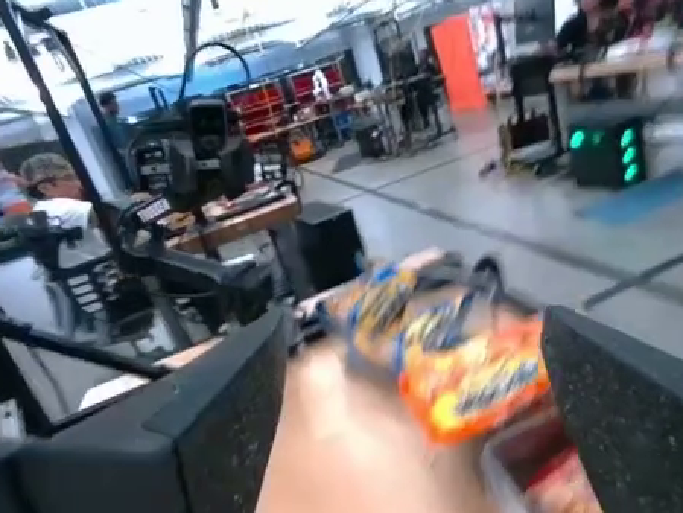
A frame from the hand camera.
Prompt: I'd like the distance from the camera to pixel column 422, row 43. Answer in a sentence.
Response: That's 16.4 ft.

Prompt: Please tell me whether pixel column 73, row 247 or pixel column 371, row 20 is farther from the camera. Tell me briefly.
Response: Pixel column 371, row 20, by depth.

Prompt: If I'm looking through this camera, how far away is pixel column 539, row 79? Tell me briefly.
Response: 13.4 ft.

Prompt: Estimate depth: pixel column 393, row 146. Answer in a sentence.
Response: The camera is 17.7 ft from pixel column 393, row 146.

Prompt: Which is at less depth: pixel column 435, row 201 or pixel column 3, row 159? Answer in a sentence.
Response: Pixel column 3, row 159 is in front.

